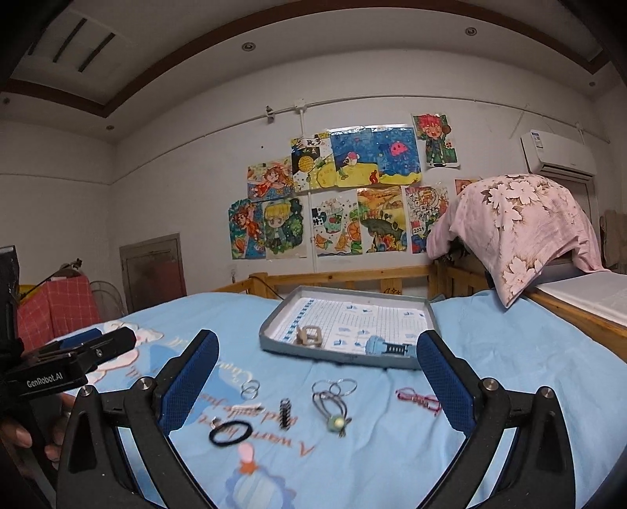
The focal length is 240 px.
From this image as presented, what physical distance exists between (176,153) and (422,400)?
2130 mm

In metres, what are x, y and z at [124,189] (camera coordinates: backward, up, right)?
(-1.777, 0.761, -1.921)

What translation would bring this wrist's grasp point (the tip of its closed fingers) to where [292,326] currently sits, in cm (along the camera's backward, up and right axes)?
(-40.4, -10.2, -5.3)

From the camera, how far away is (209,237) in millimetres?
1558

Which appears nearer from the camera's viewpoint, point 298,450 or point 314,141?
point 298,450

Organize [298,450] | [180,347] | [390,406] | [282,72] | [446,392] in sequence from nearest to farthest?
[446,392], [298,450], [390,406], [180,347], [282,72]

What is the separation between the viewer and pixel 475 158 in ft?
3.705

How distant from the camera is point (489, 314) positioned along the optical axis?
0.447 metres

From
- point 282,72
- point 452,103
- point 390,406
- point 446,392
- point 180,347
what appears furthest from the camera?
point 282,72

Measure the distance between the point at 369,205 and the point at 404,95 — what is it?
79.0 centimetres

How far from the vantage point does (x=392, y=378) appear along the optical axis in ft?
1.176

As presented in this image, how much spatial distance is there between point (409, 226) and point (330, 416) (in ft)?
3.897

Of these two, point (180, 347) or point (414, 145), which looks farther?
point (414, 145)

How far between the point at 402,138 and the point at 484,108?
70.6 cm

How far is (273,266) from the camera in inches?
57.75

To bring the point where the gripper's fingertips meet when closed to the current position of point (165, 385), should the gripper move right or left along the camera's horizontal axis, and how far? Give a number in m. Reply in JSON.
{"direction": "left", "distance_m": 0.051}

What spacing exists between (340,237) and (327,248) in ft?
0.334

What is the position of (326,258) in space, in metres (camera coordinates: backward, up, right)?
(-1.392, 0.039, 0.062)

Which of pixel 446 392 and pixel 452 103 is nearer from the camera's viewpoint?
pixel 446 392

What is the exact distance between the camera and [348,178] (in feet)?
4.316

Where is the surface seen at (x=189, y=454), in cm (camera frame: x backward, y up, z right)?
(-18.5, -21.9, -14.5)

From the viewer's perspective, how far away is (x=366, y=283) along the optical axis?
1.317 metres

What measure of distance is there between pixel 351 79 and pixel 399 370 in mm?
1646

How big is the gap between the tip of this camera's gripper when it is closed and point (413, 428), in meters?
0.220

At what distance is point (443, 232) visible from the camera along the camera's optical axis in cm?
94.7

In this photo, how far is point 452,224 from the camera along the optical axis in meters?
0.706

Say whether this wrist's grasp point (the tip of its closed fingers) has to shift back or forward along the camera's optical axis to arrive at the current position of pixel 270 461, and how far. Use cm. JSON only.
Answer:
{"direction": "forward", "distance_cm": 6.2}
